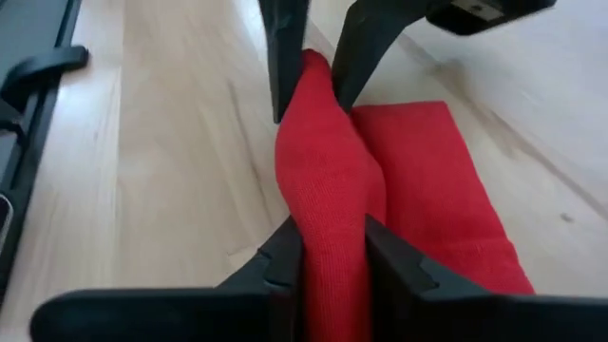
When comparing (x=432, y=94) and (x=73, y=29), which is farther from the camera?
(x=73, y=29)

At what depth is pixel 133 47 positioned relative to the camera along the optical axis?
0.20 metres

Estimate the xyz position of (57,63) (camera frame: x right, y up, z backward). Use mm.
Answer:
(-158, 70, -194)

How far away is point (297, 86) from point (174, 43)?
4.77 inches

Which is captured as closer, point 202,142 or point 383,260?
point 383,260

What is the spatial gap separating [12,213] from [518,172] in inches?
8.62

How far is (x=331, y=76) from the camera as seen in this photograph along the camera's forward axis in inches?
5.34

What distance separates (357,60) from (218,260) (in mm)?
99

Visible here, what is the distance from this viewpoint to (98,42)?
0.21 meters

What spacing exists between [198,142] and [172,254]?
55 millimetres

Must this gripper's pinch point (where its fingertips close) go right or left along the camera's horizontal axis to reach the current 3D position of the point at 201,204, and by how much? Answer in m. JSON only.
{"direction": "left", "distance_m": 0.054}

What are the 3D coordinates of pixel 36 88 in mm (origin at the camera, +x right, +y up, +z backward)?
(-167, 52, -189)

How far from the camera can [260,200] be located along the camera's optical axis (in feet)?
0.42

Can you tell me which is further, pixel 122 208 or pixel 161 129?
pixel 161 129

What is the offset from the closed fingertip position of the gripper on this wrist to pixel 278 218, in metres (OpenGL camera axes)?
(-0.021, 0.001, -0.013)

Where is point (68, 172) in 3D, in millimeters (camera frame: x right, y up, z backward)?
(-115, 0, -149)

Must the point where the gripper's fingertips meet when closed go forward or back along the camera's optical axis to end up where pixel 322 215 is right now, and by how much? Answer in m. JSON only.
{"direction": "back", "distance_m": 0.023}

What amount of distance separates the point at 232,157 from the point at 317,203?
6.6cm

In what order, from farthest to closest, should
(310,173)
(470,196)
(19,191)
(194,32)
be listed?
(194,32)
(19,191)
(470,196)
(310,173)

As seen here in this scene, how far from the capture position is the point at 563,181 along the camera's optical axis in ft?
0.39

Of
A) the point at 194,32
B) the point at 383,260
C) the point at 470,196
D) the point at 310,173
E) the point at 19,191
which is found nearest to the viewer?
the point at 383,260

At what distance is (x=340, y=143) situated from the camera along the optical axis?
0.10 m

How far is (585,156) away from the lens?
125 millimetres

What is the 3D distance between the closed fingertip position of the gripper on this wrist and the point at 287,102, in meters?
0.05

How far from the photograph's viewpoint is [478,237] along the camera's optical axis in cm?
10.8

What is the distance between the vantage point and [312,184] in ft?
0.30
